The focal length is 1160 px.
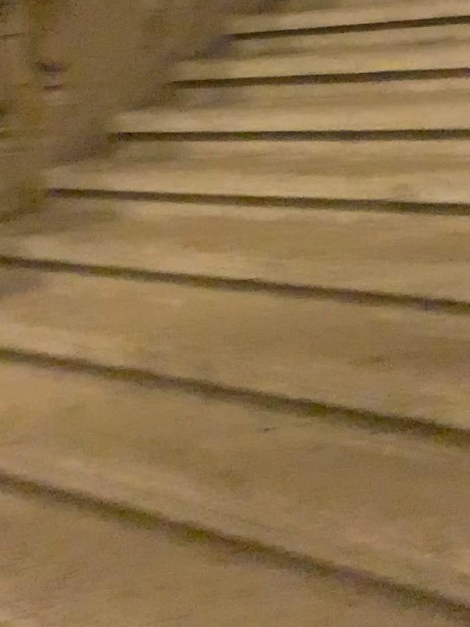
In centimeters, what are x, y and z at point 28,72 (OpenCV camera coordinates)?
(-72, -83, 398)

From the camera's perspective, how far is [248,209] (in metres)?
3.27

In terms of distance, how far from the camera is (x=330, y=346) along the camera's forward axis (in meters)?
2.63

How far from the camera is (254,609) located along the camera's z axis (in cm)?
213

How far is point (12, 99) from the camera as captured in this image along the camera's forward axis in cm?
392

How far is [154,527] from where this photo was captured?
236cm

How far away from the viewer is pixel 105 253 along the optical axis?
3.30 metres

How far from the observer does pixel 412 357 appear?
250cm

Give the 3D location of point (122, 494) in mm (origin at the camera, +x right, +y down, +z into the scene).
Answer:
(-226, 358, 2400)

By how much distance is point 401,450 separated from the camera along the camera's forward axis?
2310 mm

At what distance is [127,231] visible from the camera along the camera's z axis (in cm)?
338
